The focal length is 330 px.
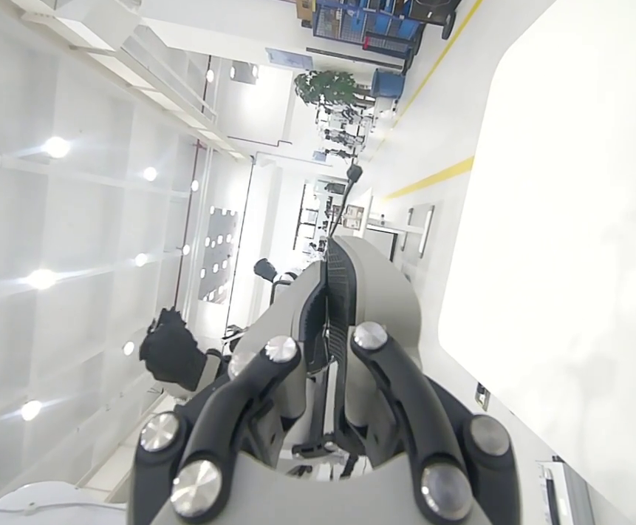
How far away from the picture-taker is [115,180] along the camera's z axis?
5871 millimetres

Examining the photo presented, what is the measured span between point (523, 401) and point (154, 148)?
7.78m

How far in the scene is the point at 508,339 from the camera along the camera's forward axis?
1.443ft

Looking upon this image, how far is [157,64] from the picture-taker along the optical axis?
586.2cm

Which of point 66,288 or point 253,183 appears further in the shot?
point 253,183

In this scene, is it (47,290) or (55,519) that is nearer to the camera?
(55,519)

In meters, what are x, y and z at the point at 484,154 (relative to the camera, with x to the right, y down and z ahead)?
(0.321, -0.207, 0.613)

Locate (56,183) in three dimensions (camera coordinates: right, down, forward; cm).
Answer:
(-383.9, -118.0, 493.6)

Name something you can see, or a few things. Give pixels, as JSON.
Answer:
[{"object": "zip tie", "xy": [354, 174]}]

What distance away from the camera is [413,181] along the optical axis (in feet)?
12.11

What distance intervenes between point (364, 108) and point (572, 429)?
6.27 m

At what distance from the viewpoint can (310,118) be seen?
7445 mm

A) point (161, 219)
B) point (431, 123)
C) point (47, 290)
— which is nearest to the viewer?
point (431, 123)

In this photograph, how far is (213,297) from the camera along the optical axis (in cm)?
772.2

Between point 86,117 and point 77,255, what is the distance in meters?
2.21

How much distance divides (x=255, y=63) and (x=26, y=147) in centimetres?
344.2

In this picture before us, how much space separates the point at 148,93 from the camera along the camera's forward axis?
236.01 inches

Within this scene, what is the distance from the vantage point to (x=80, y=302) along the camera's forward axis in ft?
17.77
